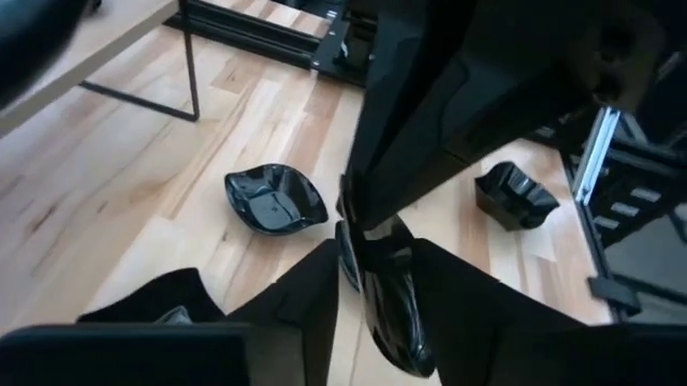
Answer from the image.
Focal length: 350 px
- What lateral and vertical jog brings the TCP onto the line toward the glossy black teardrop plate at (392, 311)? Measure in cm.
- right: 0.4 centimeters, down: 1.5 centimeters
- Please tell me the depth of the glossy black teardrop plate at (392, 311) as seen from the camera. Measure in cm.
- 10.8 centimeters
